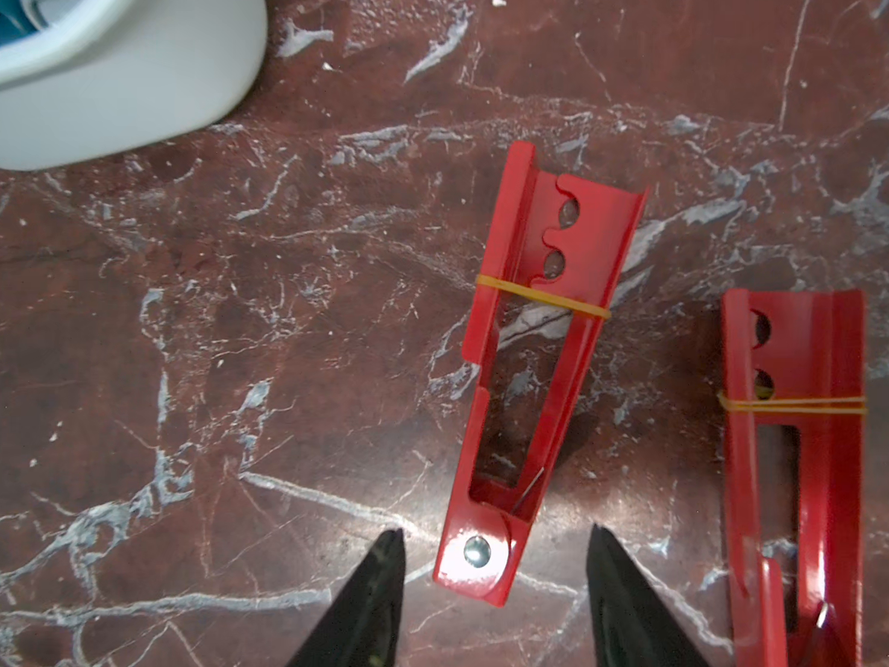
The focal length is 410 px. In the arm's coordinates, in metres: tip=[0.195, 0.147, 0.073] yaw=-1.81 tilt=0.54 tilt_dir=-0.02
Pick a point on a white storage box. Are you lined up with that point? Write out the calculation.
White storage box: pixel (147, 61)
Where the gripper would land: (516, 474)
Error right in the image ≈ -0.108 m
Error up in the image ≈ 0.124 m
Image right, in the arm's axes = (cos(yaw), sin(yaw)) = (cos(-1.81), sin(-1.81)) = (-0.237, -0.972)
Image up, in the arm's axes = (-sin(yaw), cos(yaw)) = (0.972, -0.237)
Move = error right × image right + error up × image up = -0.108 × (-0.237, -0.972) + 0.124 × (0.972, -0.237) = (0.146, 0.076) m
New position = tip + move = (0.195, 0.147) + (0.146, 0.076) = (0.341, 0.223) m
Length of the move = √(0.146² + 0.076²) = 0.165 m
Lined up (within 0.02 m)? 0.165 ≥ 0.02, so no
